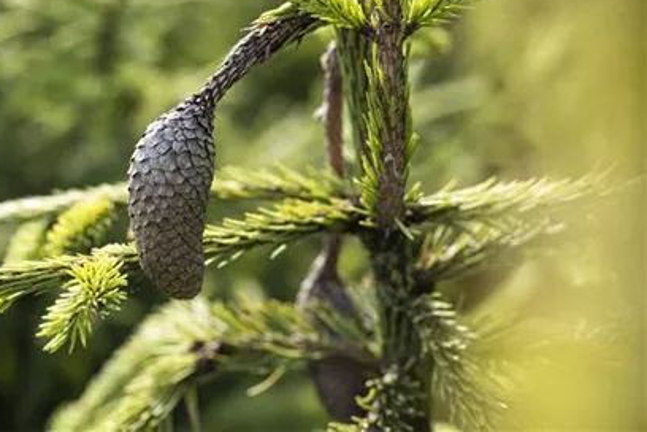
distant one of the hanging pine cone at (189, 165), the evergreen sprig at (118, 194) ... evergreen sprig
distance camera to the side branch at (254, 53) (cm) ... 66.3
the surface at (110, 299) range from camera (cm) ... 63.1
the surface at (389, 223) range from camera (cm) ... 71.2
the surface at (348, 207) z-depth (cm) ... 71.2
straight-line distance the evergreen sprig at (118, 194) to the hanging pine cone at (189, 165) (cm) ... 17.5
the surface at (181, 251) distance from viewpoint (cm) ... 62.8
